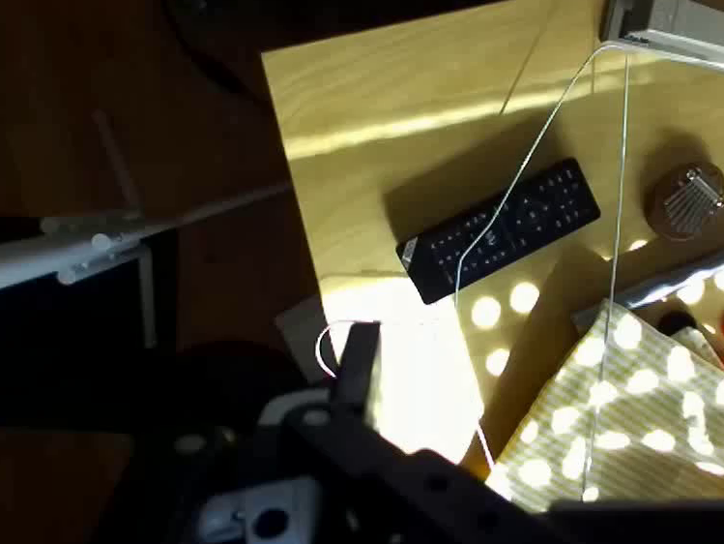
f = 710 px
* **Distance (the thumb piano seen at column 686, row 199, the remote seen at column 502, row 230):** 15 cm
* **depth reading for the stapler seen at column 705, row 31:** 50 cm
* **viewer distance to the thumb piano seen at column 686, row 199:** 54 cm
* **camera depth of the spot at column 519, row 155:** 56 cm
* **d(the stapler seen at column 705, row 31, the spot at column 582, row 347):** 26 cm
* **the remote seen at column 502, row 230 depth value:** 55 cm
